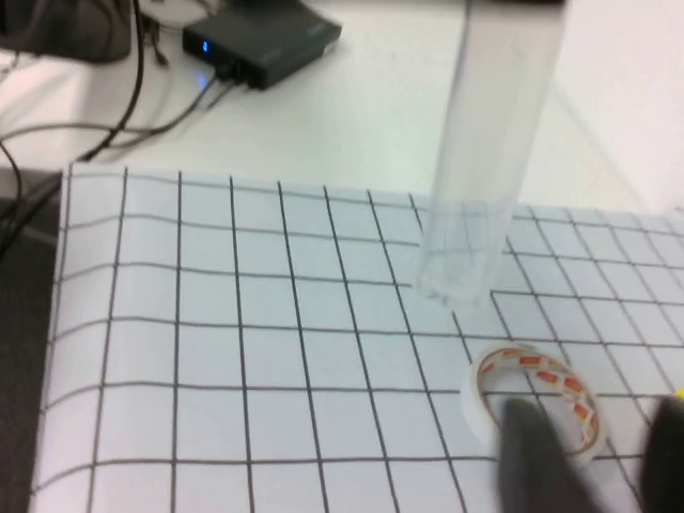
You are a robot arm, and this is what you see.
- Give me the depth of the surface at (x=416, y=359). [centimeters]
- Around 41.8 cm.
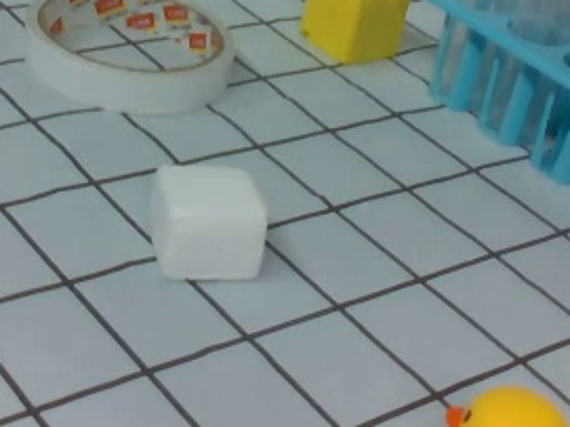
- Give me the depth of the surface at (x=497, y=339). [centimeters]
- Around 43.4 cm.
